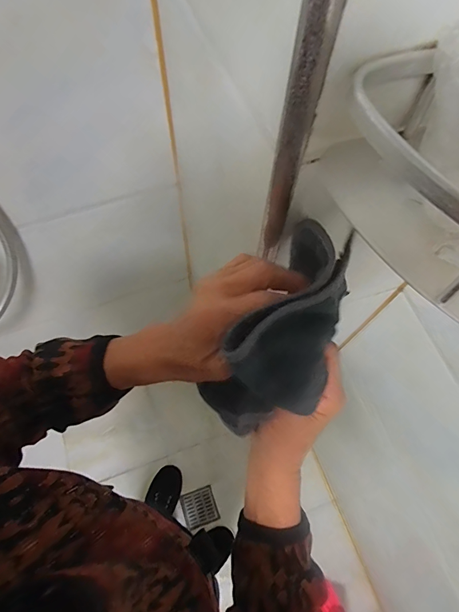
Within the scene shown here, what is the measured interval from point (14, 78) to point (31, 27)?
0.05 meters

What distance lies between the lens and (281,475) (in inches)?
11.42

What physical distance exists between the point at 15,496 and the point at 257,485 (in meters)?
0.17

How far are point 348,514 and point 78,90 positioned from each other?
3.948 feet

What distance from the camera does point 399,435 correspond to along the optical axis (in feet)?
2.55

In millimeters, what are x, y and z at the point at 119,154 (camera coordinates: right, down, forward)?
(-139, -191, 485)

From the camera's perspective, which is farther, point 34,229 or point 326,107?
point 34,229

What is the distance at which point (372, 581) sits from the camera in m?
1.06

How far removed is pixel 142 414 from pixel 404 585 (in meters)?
0.82

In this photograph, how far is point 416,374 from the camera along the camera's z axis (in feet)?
2.28

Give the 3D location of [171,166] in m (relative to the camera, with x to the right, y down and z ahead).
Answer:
(-0.082, -0.196, 0.540)

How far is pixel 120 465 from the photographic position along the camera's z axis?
1.15m

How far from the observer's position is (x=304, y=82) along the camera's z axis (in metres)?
0.17

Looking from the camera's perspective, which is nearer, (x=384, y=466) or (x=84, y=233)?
(x=84, y=233)

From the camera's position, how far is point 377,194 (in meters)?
0.20

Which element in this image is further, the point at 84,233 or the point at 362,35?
the point at 84,233

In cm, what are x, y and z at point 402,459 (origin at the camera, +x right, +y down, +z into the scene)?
(35.2, 31.3, 78.1)

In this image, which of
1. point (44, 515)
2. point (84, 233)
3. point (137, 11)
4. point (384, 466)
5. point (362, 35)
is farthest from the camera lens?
point (384, 466)

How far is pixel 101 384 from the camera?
1.055 ft

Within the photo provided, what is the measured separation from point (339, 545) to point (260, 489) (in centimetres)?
98.4

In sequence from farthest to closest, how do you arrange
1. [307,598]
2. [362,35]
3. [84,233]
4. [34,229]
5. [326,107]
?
[84,233]
[34,229]
[307,598]
[326,107]
[362,35]

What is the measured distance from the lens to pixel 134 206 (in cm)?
58.3

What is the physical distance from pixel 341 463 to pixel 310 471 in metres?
0.11
